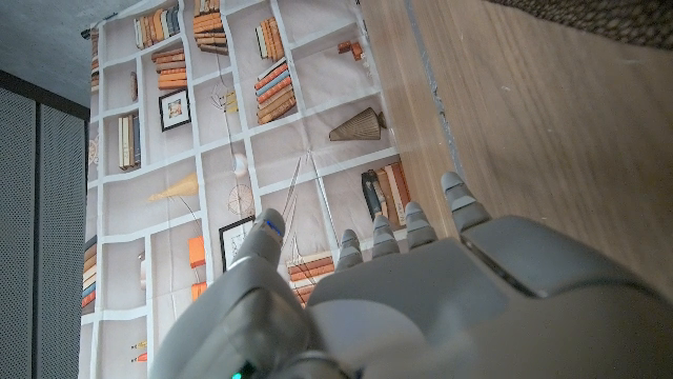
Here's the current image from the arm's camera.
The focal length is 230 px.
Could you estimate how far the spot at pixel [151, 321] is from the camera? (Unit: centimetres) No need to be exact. 53 centimetres
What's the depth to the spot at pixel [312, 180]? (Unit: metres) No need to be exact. 0.54 metres
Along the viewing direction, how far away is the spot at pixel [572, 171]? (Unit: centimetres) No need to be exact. 12 centimetres
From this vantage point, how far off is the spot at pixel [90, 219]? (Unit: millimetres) 632 millimetres
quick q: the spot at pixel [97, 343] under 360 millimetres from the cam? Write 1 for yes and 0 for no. 0
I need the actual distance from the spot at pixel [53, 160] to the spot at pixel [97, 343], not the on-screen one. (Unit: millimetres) 1112 millimetres
